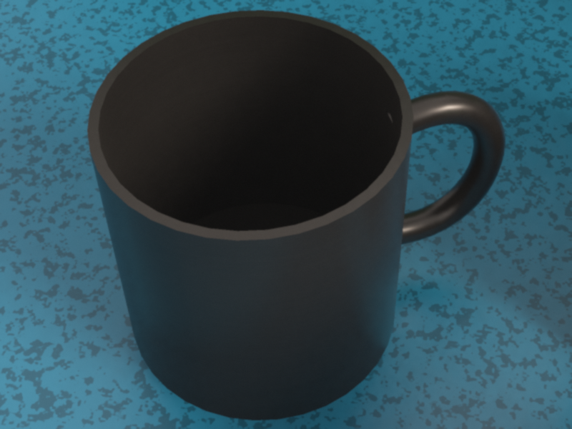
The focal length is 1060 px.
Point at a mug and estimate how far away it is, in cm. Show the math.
Pixel: (265, 164)
Endpoints: (147, 366), (359, 36)
Size in the image = sqrt((359 - 147)**2 + (366 - 36)**2) = 392 px
Real size ~ 12.4 cm
Distance from the camera = focal length * real size / size in the image = 1060 * 12.4 / 392 = 33.5 cm
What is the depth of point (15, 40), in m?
0.452
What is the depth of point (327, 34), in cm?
31.5
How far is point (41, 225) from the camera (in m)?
0.384
